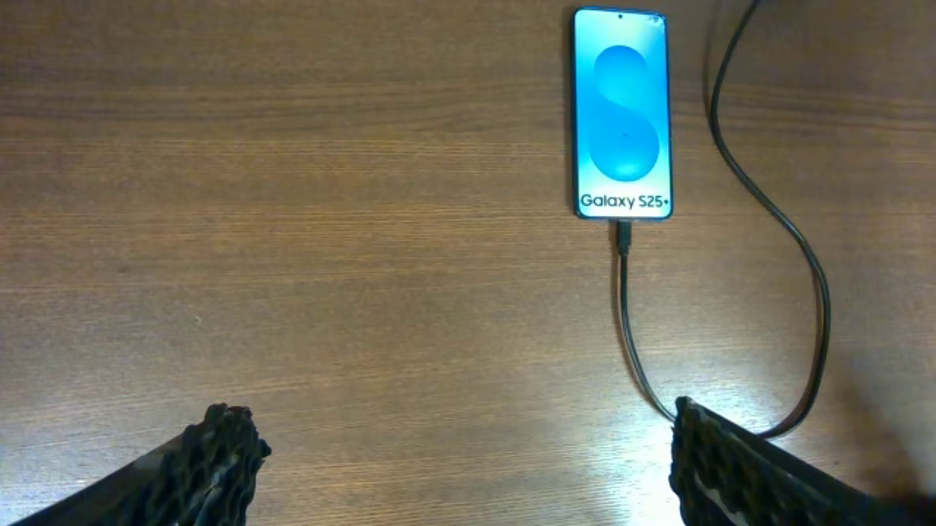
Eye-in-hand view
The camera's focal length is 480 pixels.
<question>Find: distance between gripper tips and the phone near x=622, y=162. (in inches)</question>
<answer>11.5</answer>
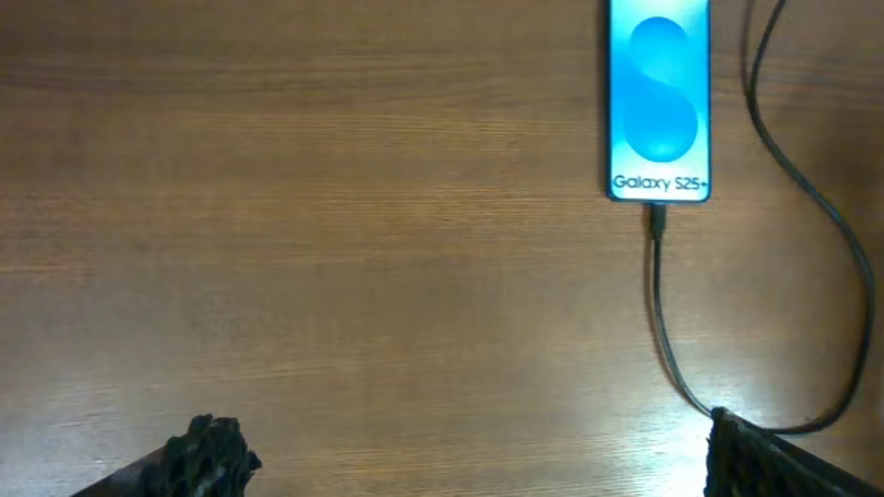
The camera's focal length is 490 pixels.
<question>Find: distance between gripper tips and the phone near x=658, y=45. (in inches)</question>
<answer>13.0</answer>
